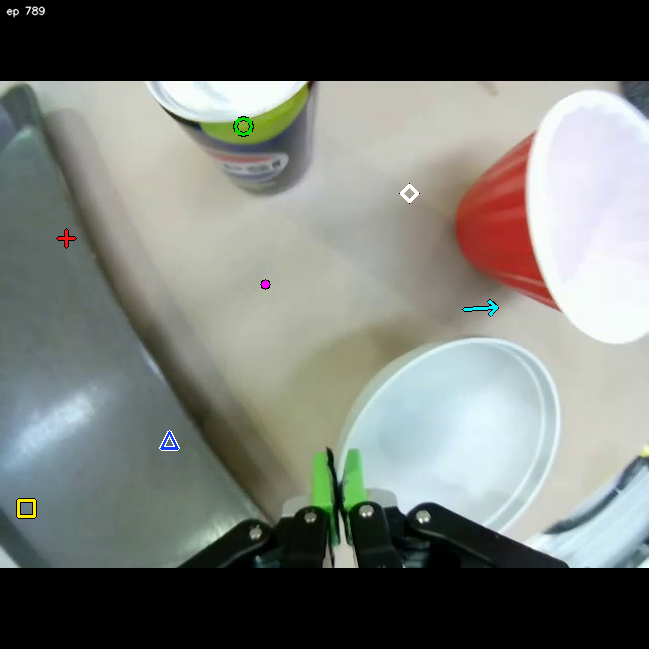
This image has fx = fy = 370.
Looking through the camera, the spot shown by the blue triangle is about 20.7 cm away.
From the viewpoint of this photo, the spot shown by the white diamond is 19.6 cm away.
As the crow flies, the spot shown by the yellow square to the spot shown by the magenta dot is 25.9 cm.
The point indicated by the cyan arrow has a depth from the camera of 22.1 cm.
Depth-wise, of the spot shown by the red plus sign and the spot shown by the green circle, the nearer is the spot shown by the green circle.
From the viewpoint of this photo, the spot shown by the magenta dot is 19.5 cm away.
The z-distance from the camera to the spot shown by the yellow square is 19.8 cm.
